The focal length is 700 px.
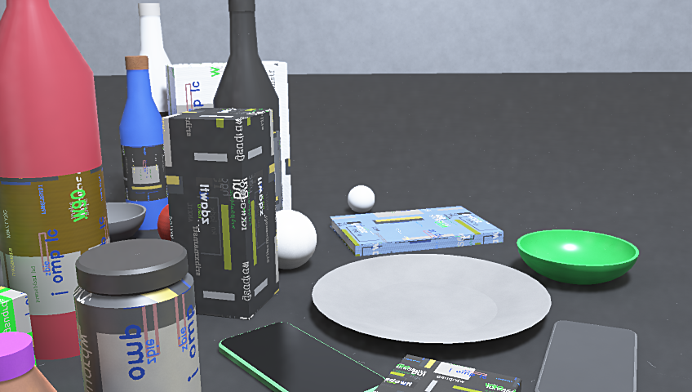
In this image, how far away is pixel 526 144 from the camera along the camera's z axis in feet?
5.184

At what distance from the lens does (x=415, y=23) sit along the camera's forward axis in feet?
12.462

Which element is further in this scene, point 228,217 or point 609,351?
point 228,217

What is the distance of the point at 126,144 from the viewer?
3.041ft

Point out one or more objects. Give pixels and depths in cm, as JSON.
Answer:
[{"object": "phone", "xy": [296, 362], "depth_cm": 55.4}, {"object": "book", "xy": [413, 230], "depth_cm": 88.2}]

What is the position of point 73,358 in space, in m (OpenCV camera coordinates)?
(-0.228, 0.136, 0.583)

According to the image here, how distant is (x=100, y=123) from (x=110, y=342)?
5.701 feet

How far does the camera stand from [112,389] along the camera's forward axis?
0.397 metres

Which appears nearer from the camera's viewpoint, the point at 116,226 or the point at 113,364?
the point at 113,364

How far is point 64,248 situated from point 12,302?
2.71 inches

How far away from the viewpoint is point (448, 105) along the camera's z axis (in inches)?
91.84

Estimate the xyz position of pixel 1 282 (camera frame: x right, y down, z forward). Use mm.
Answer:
(-339, 85, 685)

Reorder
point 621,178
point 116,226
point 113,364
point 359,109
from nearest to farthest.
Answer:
point 113,364
point 116,226
point 621,178
point 359,109

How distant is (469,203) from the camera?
1.066 m

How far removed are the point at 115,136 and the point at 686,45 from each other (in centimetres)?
314.7

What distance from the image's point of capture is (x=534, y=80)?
3.300 meters

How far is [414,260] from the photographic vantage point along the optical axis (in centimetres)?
76.7

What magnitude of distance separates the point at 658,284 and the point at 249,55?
50.5cm
